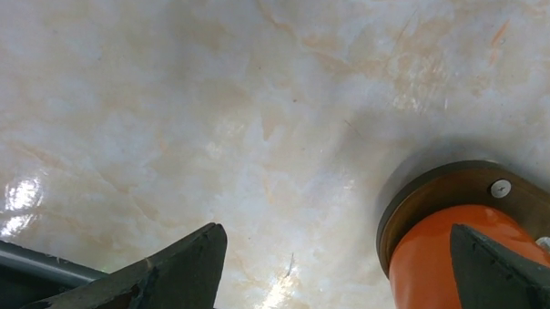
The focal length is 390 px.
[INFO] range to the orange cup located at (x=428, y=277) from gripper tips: 2.8 inches
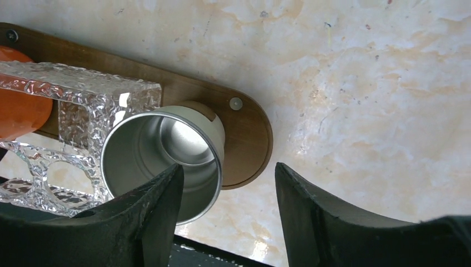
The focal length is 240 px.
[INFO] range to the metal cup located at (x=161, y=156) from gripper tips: 2.9 inches
